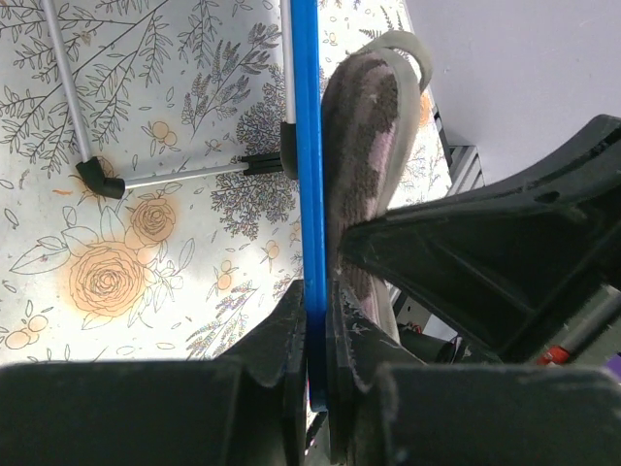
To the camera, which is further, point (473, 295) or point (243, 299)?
point (243, 299)

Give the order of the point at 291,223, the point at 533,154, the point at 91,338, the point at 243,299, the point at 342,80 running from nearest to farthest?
the point at 342,80, the point at 91,338, the point at 243,299, the point at 291,223, the point at 533,154

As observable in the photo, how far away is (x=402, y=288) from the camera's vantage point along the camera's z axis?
0.566 feet

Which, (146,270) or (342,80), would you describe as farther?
(146,270)

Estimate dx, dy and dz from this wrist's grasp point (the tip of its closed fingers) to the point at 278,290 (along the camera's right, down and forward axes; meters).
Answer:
(-0.029, 0.025, 0.180)

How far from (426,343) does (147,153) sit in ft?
1.055

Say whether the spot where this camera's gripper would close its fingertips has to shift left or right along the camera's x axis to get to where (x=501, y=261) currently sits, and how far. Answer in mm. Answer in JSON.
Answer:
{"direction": "right", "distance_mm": 69}

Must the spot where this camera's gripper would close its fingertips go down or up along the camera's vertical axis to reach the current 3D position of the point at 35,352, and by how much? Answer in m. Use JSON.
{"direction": "down", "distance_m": 0.039}

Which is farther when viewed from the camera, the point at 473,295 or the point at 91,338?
the point at 91,338

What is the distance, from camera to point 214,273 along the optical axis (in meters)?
0.283

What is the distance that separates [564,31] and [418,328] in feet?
1.169

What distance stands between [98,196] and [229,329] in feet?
0.416

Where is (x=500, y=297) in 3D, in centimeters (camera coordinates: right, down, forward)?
(7.5, 2.5, 16.1)

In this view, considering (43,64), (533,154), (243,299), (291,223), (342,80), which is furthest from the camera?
(533,154)

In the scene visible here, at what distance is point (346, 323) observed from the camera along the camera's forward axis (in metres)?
0.097

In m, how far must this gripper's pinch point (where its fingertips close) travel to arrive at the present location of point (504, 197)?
0.079

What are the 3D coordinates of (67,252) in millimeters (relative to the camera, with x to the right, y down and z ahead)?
(-123, 10, 215)

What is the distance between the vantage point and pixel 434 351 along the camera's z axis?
41.1 centimetres

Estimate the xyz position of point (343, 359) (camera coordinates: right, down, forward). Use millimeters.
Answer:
(6, 23, 76)

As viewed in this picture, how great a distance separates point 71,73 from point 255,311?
18.8 cm

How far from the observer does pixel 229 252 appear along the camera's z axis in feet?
0.952

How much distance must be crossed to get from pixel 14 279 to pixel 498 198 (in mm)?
220

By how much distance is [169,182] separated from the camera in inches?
9.91

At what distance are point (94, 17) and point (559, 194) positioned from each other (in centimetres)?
22.8

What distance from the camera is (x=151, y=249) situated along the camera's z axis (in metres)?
0.248

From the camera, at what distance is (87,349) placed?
0.228 meters

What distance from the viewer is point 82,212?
219 mm
